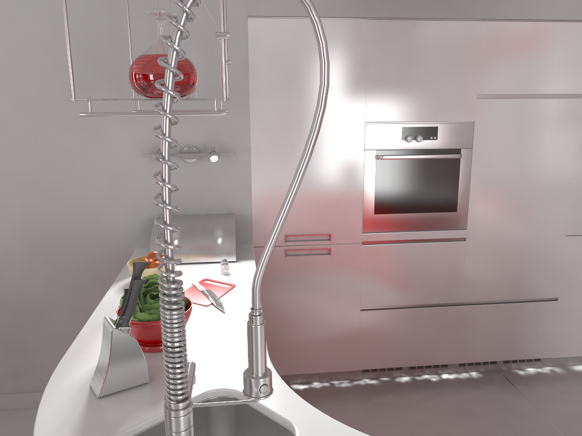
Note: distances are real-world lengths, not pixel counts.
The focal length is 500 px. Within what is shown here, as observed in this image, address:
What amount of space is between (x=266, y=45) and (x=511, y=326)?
2.13 meters

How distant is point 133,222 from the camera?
2.61 meters

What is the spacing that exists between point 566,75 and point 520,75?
0.86 ft

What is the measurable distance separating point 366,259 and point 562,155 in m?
1.23

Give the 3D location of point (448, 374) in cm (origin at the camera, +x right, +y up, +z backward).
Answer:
(96, -96, -307)

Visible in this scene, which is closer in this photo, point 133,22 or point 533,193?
point 133,22

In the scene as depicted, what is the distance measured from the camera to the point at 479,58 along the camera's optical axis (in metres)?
2.63

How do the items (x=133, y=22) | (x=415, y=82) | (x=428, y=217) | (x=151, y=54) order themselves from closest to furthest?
1. (x=151, y=54)
2. (x=133, y=22)
3. (x=415, y=82)
4. (x=428, y=217)

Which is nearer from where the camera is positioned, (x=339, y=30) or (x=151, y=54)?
(x=151, y=54)

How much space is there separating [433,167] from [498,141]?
0.38 m

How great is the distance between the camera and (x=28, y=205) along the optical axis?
2538 millimetres

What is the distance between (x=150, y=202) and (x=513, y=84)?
2.01 m

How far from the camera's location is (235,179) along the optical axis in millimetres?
2624

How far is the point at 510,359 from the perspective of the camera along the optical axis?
304cm

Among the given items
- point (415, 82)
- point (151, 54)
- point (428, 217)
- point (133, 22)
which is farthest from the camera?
point (428, 217)

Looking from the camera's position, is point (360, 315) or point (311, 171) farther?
point (360, 315)

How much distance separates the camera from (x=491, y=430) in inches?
100.0

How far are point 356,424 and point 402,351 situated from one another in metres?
0.55

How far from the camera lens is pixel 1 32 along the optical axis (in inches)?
92.8

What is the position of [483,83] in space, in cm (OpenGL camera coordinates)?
(102, 71, -266)

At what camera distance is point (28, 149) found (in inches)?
97.6

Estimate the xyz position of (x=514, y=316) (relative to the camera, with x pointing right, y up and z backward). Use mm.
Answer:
(1323, -583, -2982)

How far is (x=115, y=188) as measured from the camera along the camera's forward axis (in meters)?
2.57
